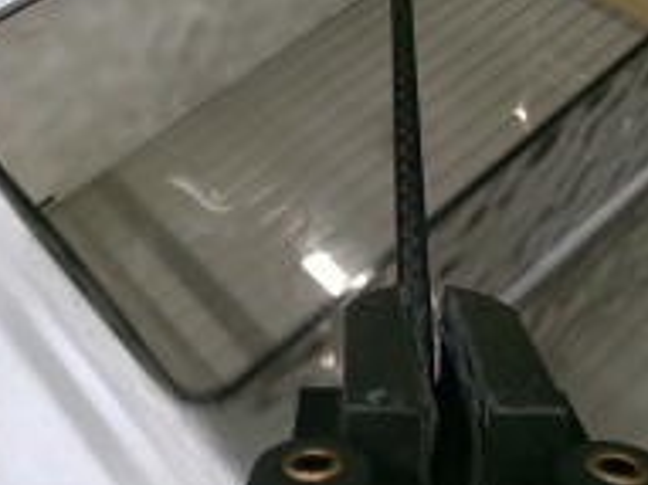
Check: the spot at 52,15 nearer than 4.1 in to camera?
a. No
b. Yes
a
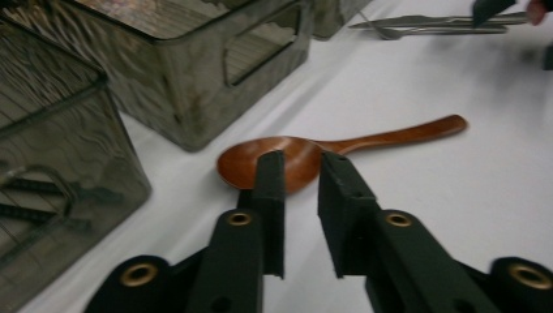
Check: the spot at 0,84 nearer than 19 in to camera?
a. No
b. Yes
b
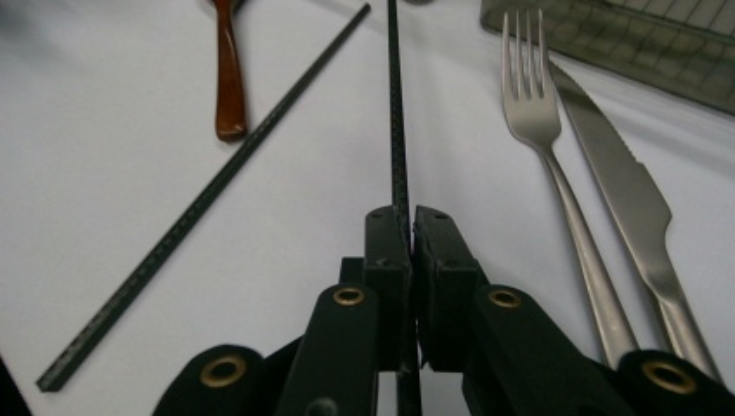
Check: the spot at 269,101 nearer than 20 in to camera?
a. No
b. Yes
b
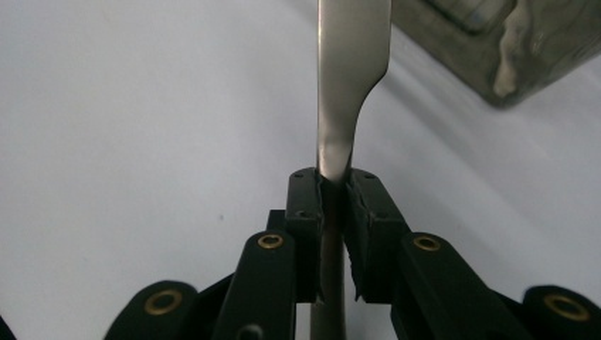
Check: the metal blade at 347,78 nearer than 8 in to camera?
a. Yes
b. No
a
